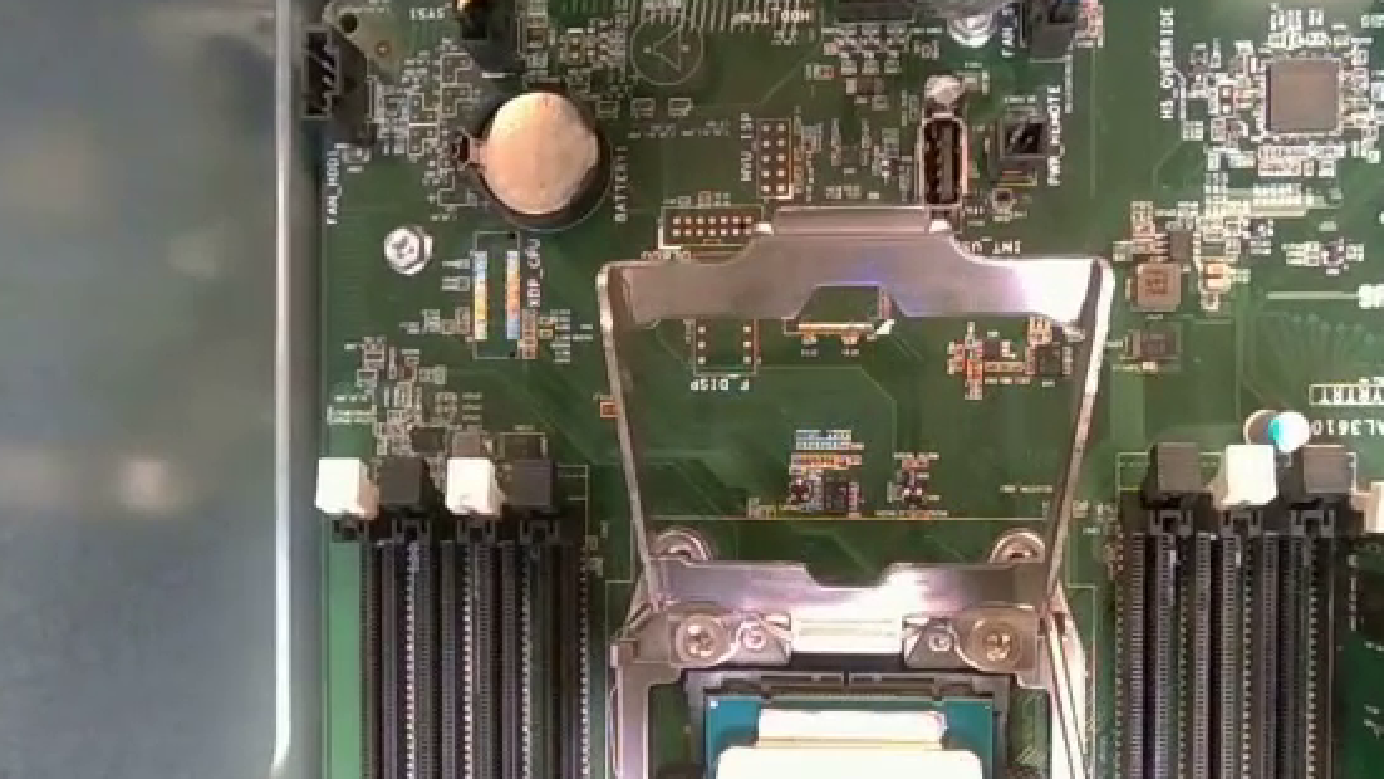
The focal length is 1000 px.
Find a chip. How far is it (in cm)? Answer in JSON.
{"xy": [1304, 84], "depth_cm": 15.6}
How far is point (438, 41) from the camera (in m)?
0.17
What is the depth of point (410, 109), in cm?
16.7
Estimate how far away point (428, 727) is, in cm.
16.4
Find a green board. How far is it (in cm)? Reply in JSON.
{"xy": [1355, 305], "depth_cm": 15.6}
